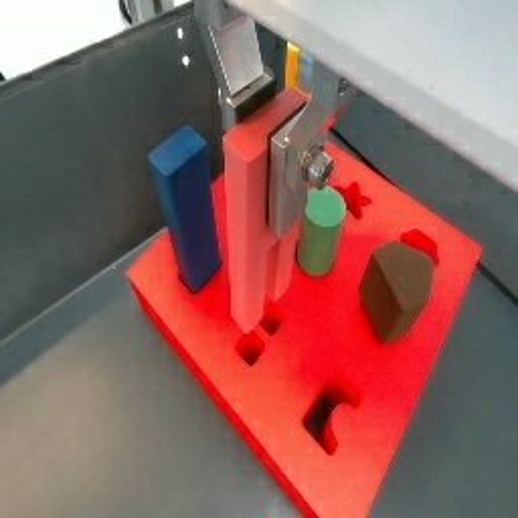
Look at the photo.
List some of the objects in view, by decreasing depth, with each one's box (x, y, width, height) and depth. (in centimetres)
- red shape sorting board: [127, 146, 353, 372], 26.8 cm
- green cylinder: [297, 186, 49, 91], 23.7 cm
- brown block: [360, 243, 73, 99], 20.9 cm
- blue block: [148, 125, 73, 168], 19.1 cm

